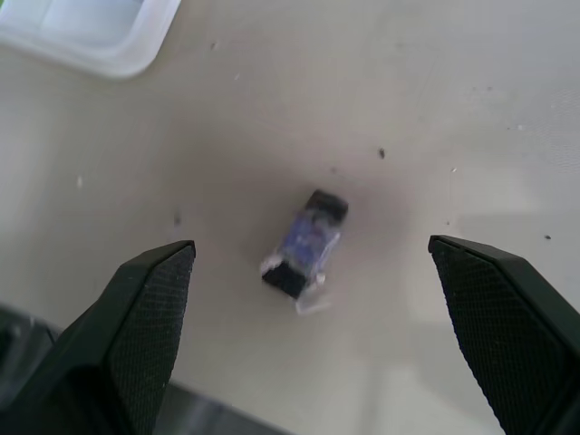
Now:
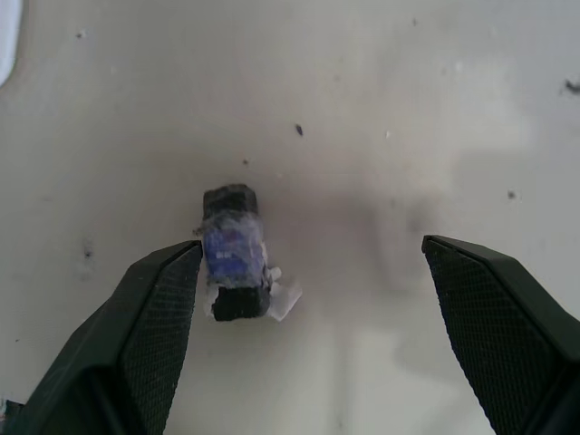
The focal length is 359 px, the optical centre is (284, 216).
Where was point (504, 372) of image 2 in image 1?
on the gripper
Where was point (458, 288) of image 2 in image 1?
on the gripper
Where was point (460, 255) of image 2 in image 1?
on the gripper
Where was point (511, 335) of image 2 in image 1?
on the gripper
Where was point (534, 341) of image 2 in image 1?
on the gripper
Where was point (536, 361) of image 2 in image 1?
on the gripper
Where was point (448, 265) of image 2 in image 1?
on the gripper
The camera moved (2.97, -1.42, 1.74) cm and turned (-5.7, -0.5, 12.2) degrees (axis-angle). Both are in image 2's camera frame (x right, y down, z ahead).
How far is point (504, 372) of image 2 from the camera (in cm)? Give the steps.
In image 1: it moves with the camera, so can't triangulate
Depth ≈ 6.9 cm
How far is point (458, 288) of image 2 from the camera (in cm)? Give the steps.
In image 1: it moves with the camera, so can't triangulate
Depth ≈ 8.5 cm
